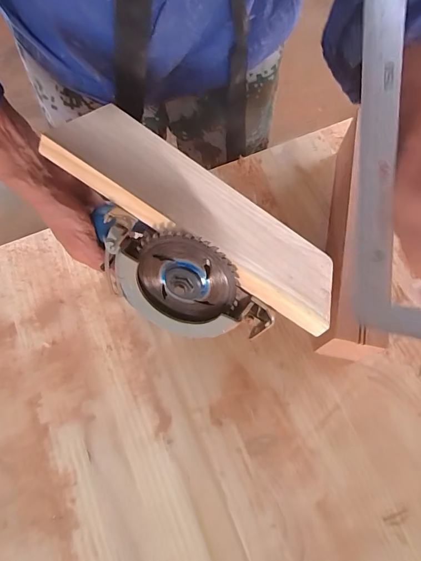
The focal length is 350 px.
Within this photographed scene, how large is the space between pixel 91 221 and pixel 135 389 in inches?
8.12

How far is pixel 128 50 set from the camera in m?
0.35

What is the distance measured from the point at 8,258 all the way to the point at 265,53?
433mm

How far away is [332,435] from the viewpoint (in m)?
0.41

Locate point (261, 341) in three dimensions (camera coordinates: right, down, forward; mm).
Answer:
(65, 77, 448)

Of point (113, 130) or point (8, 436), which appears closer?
point (113, 130)

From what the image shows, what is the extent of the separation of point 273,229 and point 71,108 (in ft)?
1.10

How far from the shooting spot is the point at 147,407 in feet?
1.39

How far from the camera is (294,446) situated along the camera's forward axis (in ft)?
1.33

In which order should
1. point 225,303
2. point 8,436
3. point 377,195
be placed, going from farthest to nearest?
point 8,436
point 225,303
point 377,195

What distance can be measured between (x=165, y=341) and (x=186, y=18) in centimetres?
34.7

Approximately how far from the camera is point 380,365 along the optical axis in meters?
0.44

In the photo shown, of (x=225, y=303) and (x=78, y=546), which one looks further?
(x=78, y=546)

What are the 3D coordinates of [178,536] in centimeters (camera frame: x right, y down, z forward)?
(-3.4, 27.2, 37.4)

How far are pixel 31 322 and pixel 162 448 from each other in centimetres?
23.0

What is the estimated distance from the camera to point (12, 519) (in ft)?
1.24

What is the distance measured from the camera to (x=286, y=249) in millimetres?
365

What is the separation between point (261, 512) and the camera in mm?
385

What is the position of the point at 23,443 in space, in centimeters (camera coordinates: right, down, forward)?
(-21.5, 18.8, 40.6)

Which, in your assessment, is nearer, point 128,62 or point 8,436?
point 128,62

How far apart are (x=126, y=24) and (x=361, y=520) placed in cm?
55.4

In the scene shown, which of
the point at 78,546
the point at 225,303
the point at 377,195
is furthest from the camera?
the point at 78,546

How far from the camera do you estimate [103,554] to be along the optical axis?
1.207 feet
